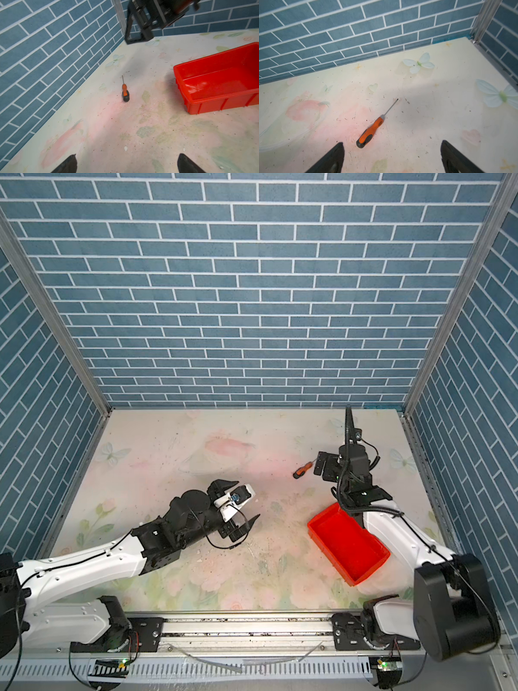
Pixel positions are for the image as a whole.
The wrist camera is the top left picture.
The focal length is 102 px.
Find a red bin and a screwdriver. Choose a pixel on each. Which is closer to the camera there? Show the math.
Red bin: at (221, 81), depth ≈ 28.4 cm
Screwdriver: at (125, 92), depth ≈ 36.1 cm
Comparison: 28.4 < 36.1
Answer: red bin
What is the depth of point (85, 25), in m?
0.54
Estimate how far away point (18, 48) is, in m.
0.37
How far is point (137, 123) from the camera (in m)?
0.30
